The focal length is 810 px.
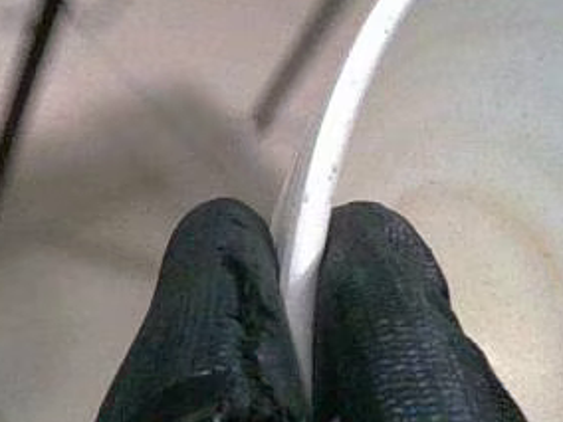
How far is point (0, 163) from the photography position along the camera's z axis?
36.01 inches

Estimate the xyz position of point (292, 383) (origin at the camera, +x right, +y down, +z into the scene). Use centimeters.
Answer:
(0.1, 1.4, 6.6)

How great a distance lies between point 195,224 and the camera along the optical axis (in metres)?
0.080

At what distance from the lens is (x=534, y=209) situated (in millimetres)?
163

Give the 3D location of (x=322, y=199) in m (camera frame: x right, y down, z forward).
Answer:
(0.004, -0.001, 0.084)

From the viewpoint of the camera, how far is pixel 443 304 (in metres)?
0.073

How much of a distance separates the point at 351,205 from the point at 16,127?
0.852 m

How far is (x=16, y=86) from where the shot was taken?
0.834m

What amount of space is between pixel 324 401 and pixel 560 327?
108mm

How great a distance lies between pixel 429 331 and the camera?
0.068 m

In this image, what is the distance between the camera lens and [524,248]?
0.535 feet

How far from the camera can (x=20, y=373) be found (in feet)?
3.022

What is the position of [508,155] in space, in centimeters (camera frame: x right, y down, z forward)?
(4.3, -1.1, 15.7)

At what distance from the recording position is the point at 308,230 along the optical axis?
82mm
